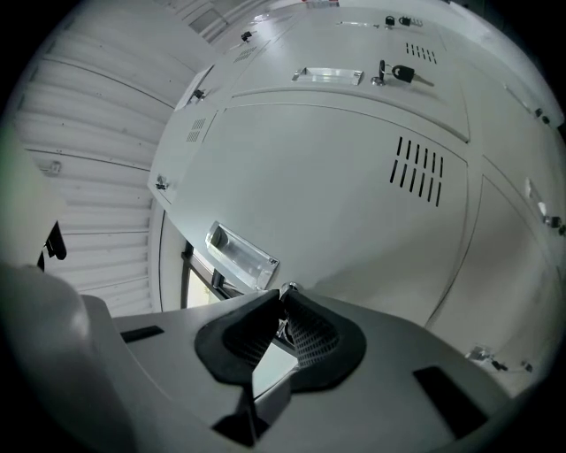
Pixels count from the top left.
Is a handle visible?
yes
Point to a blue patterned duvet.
There isn't a blue patterned duvet in this view.
